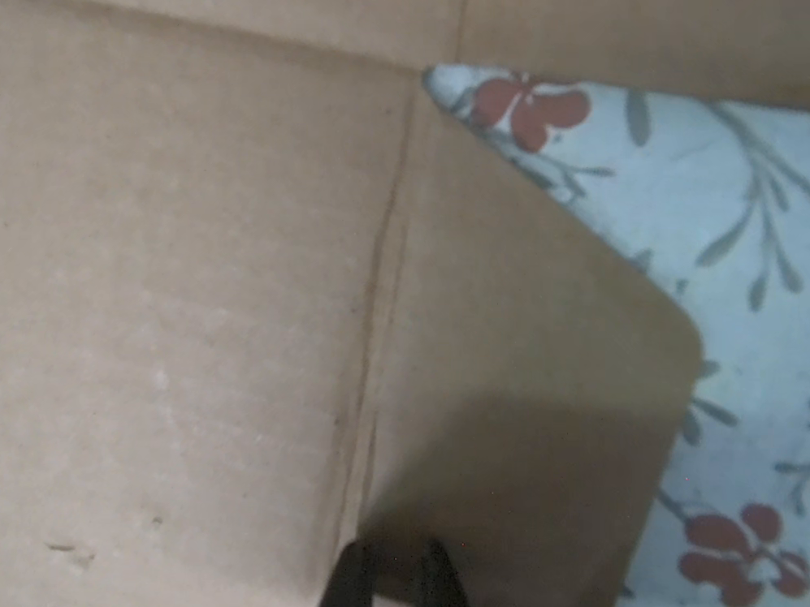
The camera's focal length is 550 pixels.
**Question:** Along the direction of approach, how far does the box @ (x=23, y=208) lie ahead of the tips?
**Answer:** Looks like 25 mm.

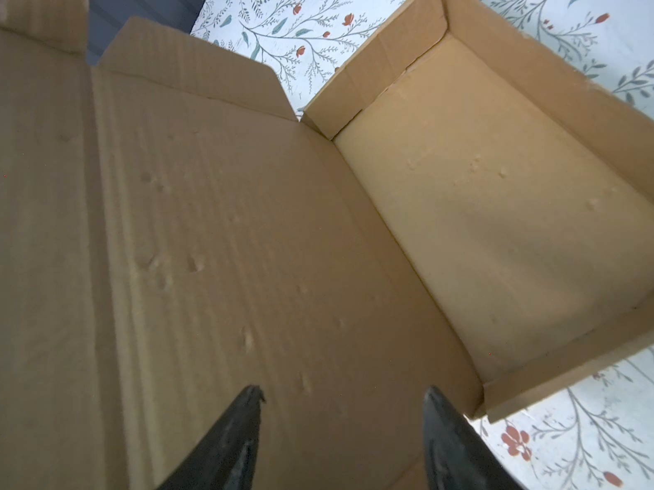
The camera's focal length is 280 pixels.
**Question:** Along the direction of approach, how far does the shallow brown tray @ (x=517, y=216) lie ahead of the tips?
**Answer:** Looks like 143 mm.

